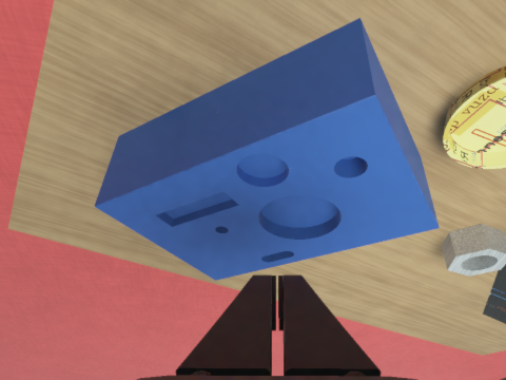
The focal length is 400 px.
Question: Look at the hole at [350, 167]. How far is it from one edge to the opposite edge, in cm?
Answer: 1.4

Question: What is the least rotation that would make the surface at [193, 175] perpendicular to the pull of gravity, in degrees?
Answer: 0

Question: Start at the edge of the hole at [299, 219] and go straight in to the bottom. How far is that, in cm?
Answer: 0.7

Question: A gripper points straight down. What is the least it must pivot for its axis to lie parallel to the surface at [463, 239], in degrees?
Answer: 0

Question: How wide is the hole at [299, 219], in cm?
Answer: 4.1

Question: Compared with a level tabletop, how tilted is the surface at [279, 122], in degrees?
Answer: 90

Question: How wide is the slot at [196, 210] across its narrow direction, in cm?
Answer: 1.2

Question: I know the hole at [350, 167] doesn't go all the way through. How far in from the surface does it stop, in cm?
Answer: 1.0

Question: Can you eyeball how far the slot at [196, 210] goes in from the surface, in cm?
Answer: 0.5

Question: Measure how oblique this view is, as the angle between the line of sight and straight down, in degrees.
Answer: 54

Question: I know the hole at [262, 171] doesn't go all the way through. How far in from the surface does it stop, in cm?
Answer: 0.5

